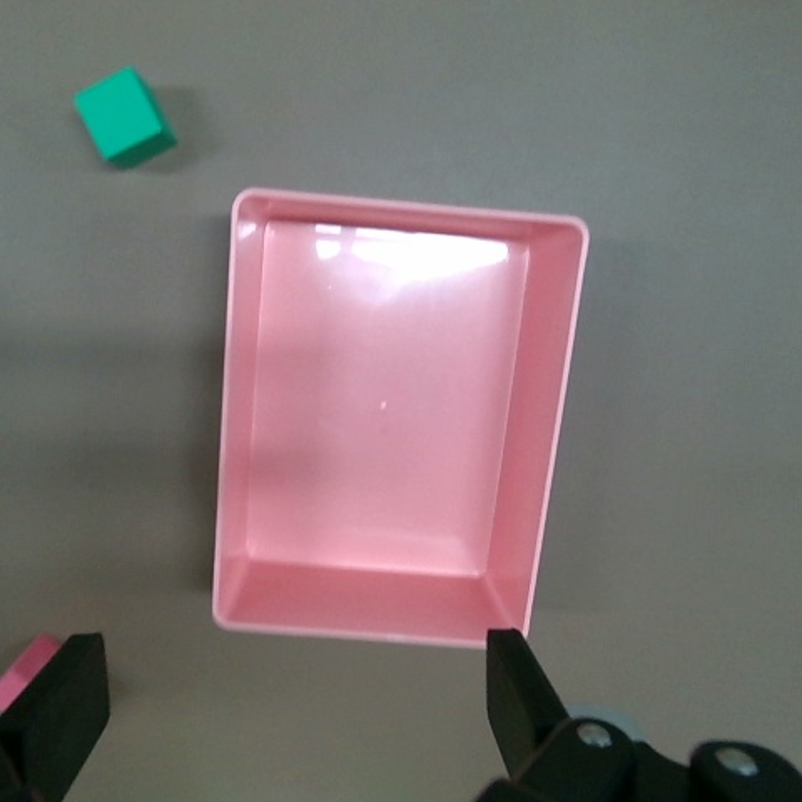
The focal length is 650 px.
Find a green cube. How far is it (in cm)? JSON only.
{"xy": [122, 116], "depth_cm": 46.6}
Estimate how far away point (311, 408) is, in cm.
55.9
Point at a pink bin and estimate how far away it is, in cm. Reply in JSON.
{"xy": [400, 333], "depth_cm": 54.4}
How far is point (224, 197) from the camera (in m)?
0.524
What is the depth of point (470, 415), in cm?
55.8
